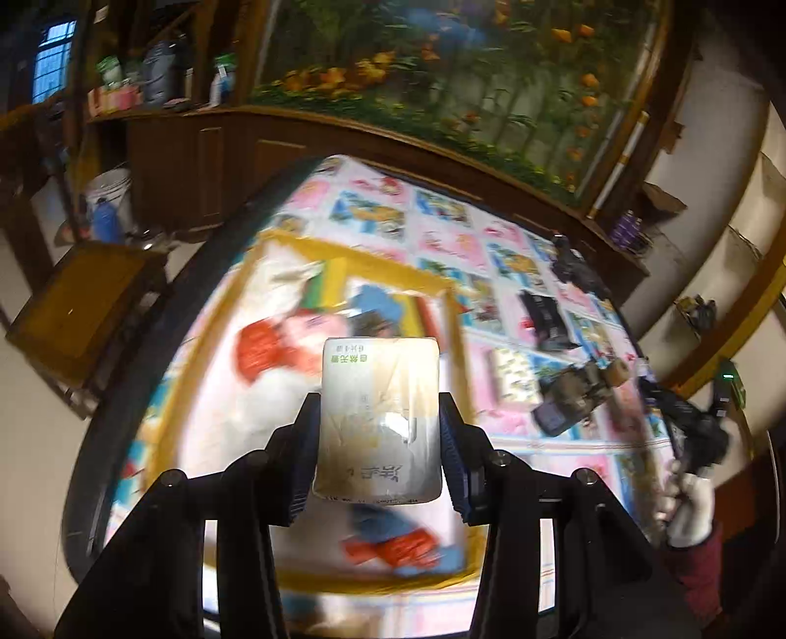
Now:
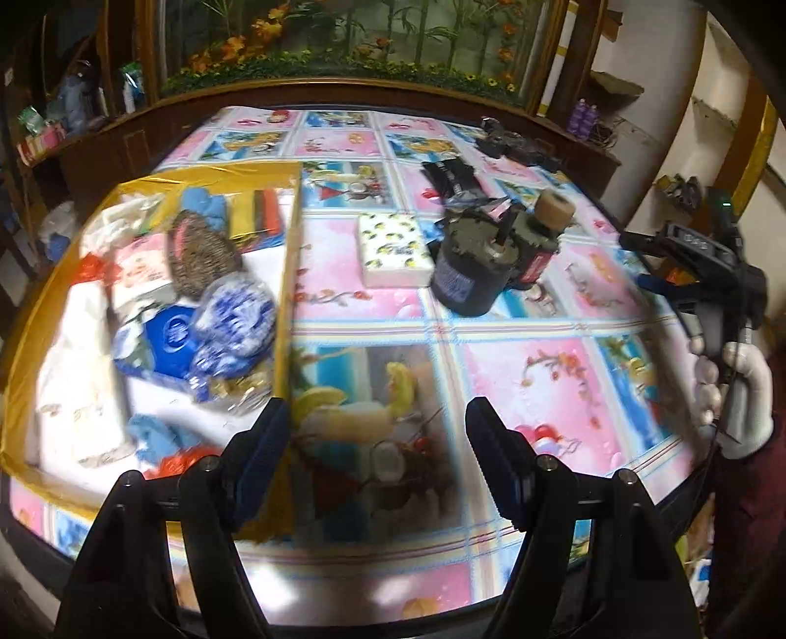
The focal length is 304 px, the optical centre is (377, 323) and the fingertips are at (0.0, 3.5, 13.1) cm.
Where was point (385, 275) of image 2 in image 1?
[512, 403]
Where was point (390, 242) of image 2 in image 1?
[519, 379]
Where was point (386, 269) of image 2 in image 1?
[516, 400]
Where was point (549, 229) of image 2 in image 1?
[610, 385]
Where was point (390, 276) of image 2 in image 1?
[514, 404]
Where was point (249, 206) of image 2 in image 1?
[413, 313]
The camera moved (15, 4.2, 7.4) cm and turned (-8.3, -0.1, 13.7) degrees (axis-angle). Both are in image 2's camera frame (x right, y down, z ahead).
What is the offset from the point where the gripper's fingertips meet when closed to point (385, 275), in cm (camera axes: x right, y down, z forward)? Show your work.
Same point in image 1: (512, 403)
Lens distortion: too large to triangulate
Estimated depth ≈ 22.4 cm
Right of the camera = (x - centre x) · depth / focal length = (385 - 377) · 22.4 / 304 = 0.6 cm
Down from the camera = (y - centre y) · depth / focal length = (275 - 323) · 22.4 / 304 = -3.5 cm
From the fingertips = (right, down, depth) - fingertips = (0.6, -3.5, 22.4) - (0.0, 3.5, 13.1) = (0.6, -7.0, 9.3) cm
Between the fingers? no
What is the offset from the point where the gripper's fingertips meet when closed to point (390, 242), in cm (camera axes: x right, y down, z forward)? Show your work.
Same point in image 1: (519, 379)
Lens distortion: too large to triangulate
Estimated depth ≈ 23.2 cm
Right of the camera = (x - centre x) · depth / focal length = (390 - 377) · 23.2 / 304 = 1.0 cm
Down from the camera = (y - centre y) · depth / focal length = (242 - 323) · 23.2 / 304 = -6.2 cm
From the fingertips = (right, down, depth) - fingertips = (1.0, -6.2, 23.2) - (0.0, 3.5, 13.1) = (1.0, -9.7, 10.1) cm
Between the fingers? no
